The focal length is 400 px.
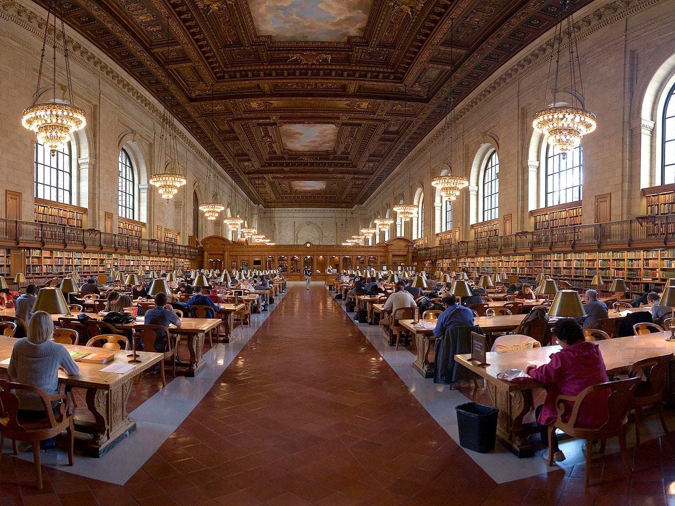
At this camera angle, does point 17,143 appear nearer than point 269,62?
Yes

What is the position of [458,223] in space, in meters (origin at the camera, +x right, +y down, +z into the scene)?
(6.51, -1.62, 22.17)

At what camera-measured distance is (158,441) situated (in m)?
3.56

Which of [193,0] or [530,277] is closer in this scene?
[193,0]

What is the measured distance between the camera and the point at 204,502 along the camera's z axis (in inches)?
105

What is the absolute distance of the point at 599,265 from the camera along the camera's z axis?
40.3 ft

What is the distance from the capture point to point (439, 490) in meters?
2.89

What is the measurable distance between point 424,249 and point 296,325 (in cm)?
1822

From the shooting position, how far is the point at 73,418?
11.3 ft

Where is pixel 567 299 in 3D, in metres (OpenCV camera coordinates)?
(2.10, 0.43, 3.80)

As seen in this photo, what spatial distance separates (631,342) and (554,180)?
41.1 ft

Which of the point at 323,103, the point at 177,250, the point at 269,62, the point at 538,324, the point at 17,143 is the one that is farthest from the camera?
the point at 177,250

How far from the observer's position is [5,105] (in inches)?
439

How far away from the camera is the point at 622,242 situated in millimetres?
11172

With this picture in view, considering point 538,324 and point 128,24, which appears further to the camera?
point 128,24

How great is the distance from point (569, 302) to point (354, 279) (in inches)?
599

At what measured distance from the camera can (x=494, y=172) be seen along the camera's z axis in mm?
19411

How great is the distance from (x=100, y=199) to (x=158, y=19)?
7447 mm

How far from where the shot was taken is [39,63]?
12306 mm

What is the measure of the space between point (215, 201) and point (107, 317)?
1008 inches

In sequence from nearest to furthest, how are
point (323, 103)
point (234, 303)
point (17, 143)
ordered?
point (234, 303) → point (17, 143) → point (323, 103)

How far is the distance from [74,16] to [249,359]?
11732 millimetres

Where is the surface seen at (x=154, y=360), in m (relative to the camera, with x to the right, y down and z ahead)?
(-1.71, 1.01, 3.71)
